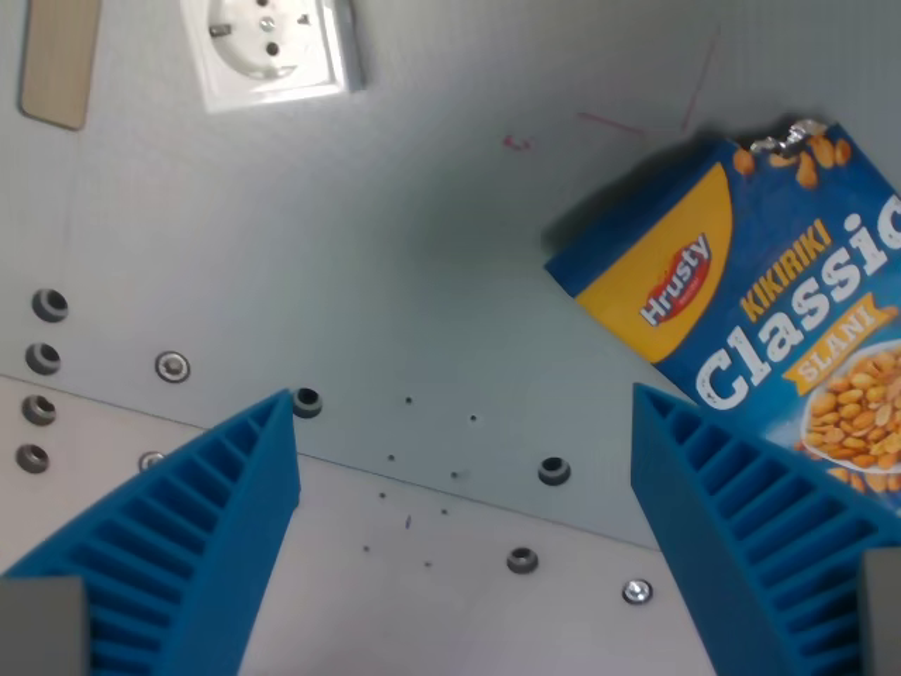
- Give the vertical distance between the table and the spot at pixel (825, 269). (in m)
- 0.033 metres
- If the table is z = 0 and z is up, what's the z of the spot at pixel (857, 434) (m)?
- 0.023 metres
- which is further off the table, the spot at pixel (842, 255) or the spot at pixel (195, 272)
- The spot at pixel (842, 255)
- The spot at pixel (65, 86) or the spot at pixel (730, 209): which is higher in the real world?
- The spot at pixel (730, 209)
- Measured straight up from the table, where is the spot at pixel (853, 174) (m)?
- 0.036 metres
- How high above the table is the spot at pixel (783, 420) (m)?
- 0.028 metres
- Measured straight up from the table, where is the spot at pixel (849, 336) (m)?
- 0.034 metres
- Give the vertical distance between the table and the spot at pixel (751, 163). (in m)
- 0.031 metres
